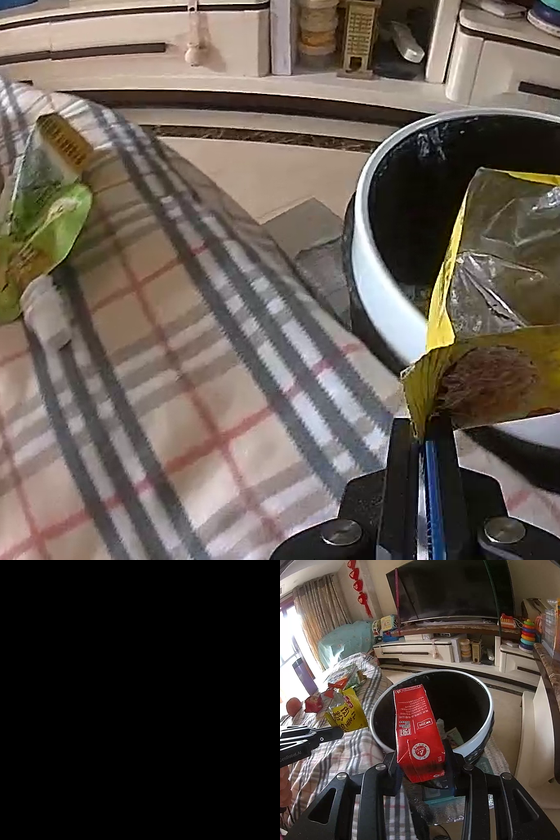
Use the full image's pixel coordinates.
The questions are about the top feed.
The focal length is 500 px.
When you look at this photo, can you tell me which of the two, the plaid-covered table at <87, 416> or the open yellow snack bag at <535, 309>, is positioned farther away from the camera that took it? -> plaid-covered table
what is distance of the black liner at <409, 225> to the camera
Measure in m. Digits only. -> 0.260
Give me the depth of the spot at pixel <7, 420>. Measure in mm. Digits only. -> 179
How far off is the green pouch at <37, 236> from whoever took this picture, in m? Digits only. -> 0.207
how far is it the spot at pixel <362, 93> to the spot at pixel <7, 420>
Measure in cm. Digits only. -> 105.3
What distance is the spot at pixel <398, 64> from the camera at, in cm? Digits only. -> 111.3
